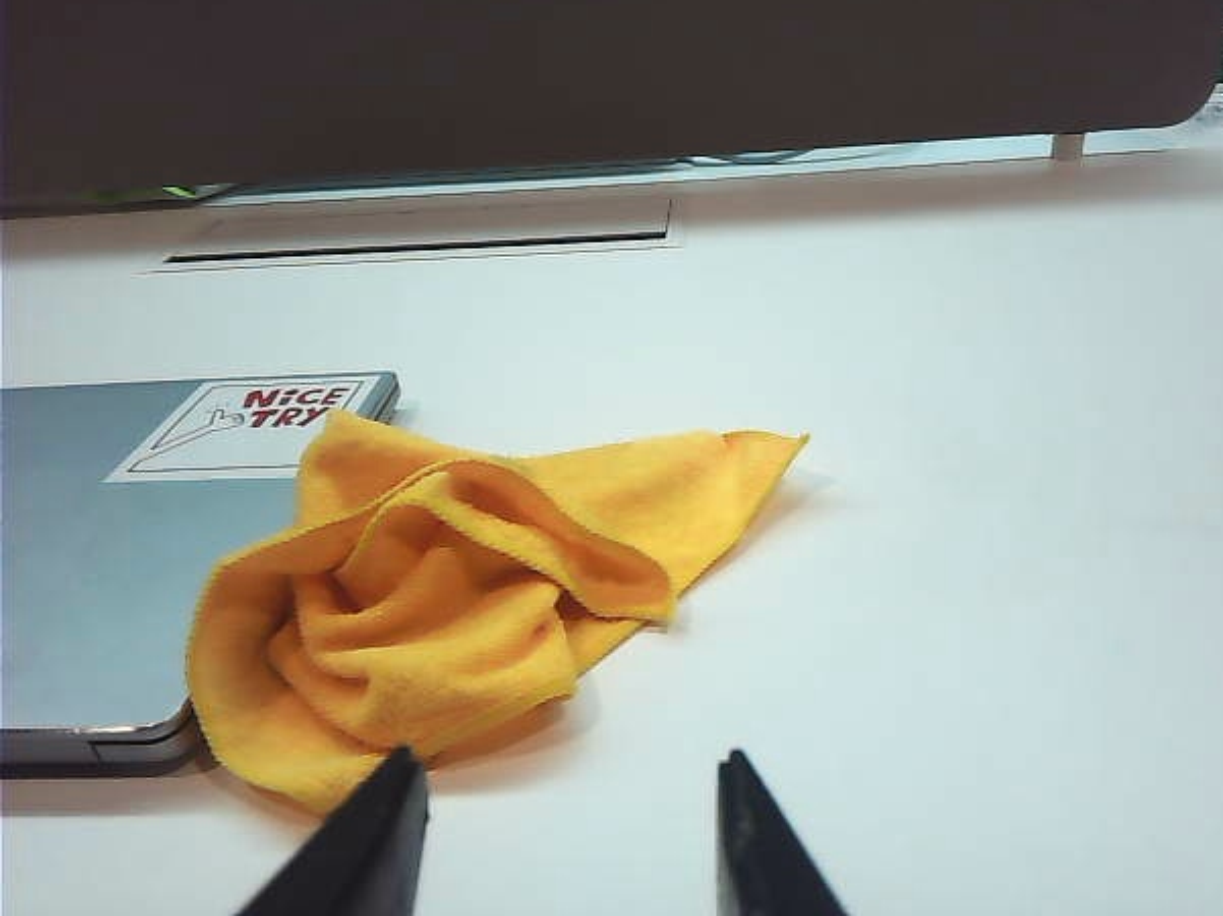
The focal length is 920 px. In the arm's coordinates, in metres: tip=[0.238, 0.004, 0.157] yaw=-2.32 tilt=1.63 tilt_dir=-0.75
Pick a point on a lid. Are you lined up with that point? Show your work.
Lid: at (123, 530)
Spot straight below the gripper: below the image
Gap right in the image: about -0.210 m
Gap up in the image: about 0.226 m
Image right, in the arm's axes = (cos(yaw), sin(yaw)) = (cos(-2.32), sin(-2.32)) = (-0.681, -0.732)
Image up, in the arm's axes = (-sin(yaw), cos(yaw)) = (0.732, -0.681)
Move = gap right * image right + gap up * image up = -0.210 * (-0.681, -0.732) + 0.226 * (0.732, -0.681) = (0.308, 0.000) m
Goal = tip + move = (0.238, 0.004) + (0.308, 0.000) = (0.546, 0.004) m
Distance to move = sqrt(0.308^2 + 0.000^2) = 0.308 m
Lined up (within 0.02 m)? 0.308 >= 0.02, so no
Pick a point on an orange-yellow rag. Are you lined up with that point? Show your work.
Orange-yellow rag: at (458, 581)
Spot straight below the gripper: below the image
Gap right in the image: about -0.068 m
Gap up in the image: about 0.177 m
Image right, in the arm's axes = (cos(yaw), sin(yaw)) = (cos(-2.32), sin(-2.32)) = (-0.681, -0.732)
Image up, in the arm's axes = (-sin(yaw), cos(yaw)) = (0.732, -0.681)
Move = gap right * image right + gap up * image up = -0.068 * (-0.681, -0.732) + 0.177 * (0.732, -0.681) = (0.176, -0.071) m
Goal = tip + move = (0.238, 0.004) + (0.176, -0.071) = (0.414, -0.067) m
Distance to move = sqrt(0.176^2 + (-0.071)^2) = 0.190 m
Lined up (within 0.02 m)? 0.190 >= 0.02, so no
